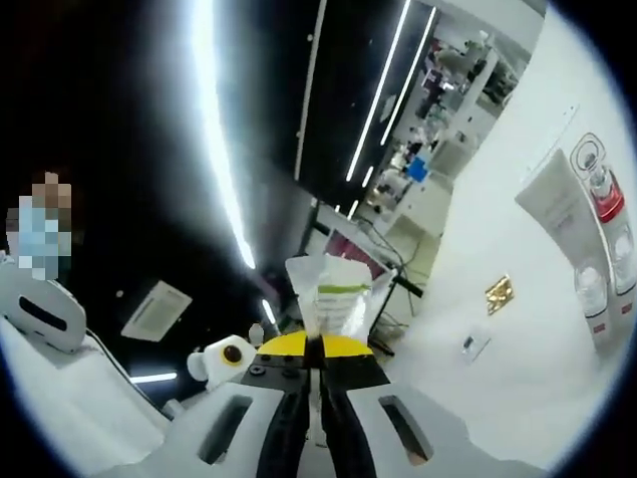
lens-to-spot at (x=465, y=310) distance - 0.4 m
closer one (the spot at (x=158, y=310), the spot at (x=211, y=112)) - the spot at (x=211, y=112)
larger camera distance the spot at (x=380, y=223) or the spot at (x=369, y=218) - the spot at (x=369, y=218)
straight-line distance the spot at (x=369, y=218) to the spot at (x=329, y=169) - 1.5 m
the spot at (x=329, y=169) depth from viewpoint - 4.5 m
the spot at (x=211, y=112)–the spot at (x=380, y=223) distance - 3.3 m
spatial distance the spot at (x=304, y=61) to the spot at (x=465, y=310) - 3.1 m
